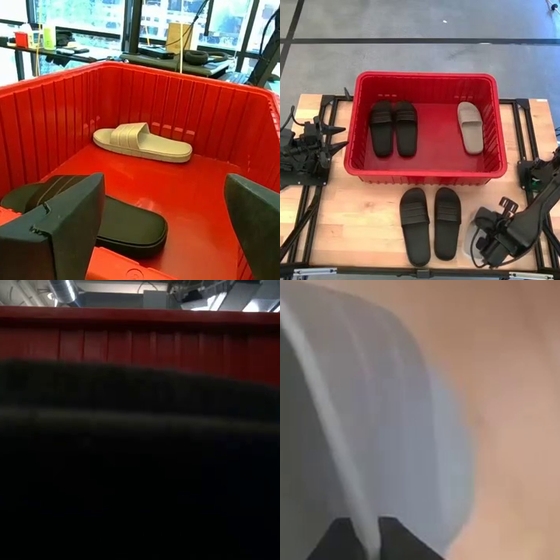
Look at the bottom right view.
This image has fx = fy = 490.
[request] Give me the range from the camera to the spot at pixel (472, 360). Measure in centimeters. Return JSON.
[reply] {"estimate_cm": 24.9}
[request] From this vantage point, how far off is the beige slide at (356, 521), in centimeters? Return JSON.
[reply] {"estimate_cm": 9.3}
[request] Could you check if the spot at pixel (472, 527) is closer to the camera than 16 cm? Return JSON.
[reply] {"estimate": false}
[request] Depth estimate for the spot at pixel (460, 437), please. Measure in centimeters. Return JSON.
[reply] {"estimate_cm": 25.2}
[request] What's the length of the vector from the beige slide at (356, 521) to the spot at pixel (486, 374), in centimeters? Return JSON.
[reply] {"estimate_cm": 17.0}
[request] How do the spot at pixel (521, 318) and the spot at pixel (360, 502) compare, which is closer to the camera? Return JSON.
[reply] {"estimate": "spot at pixel (360, 502)"}
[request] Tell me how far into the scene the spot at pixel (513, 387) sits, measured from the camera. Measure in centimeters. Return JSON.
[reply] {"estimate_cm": 25.8}
